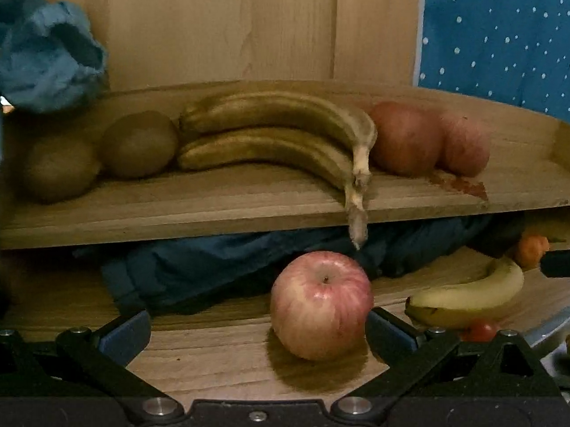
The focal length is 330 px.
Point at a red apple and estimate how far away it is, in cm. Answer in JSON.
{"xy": [321, 306], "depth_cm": 16.7}
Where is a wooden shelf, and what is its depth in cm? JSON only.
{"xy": [209, 208], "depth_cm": 21.4}
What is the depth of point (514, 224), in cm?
26.5
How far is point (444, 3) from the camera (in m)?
0.240
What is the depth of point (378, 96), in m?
0.269
